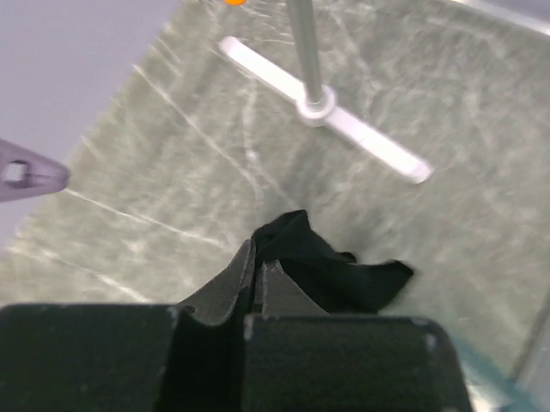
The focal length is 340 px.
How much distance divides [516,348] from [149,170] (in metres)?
0.558

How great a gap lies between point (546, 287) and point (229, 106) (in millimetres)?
505

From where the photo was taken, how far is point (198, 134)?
531mm

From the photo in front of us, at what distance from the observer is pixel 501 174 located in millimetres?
456

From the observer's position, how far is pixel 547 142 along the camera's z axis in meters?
0.457

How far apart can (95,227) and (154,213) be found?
0.097 metres

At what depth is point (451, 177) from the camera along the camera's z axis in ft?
1.523

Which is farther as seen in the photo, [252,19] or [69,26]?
[252,19]

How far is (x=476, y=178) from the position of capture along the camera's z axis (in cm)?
45.9

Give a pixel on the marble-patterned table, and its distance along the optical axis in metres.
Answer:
(173, 172), 0.523 metres

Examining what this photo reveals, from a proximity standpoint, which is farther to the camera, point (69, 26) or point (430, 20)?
point (430, 20)

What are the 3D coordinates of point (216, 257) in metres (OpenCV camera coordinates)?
(-0.082, 0.070, 0.484)

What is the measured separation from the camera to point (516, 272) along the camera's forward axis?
0.427 meters

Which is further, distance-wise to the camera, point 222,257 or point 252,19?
point 252,19

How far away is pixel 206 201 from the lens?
0.505m

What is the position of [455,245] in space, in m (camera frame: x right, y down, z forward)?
(0.242, 0.049, 0.444)

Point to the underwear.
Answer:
[330, 269]

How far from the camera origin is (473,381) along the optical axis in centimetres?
39.5

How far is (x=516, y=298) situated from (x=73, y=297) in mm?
613
